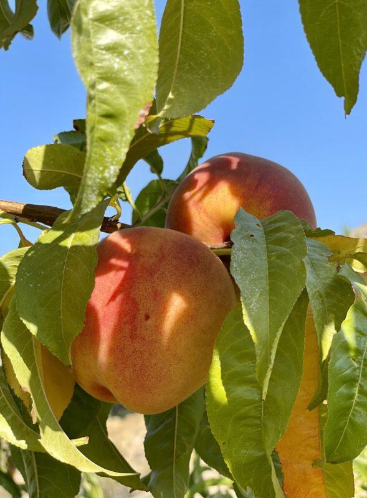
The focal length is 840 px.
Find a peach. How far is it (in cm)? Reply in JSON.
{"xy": [150, 319], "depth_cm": 37.3}
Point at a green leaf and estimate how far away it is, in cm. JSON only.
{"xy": [268, 279], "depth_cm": 32.2}
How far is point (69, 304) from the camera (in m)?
0.343
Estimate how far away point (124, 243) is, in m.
0.398
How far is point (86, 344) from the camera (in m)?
0.387
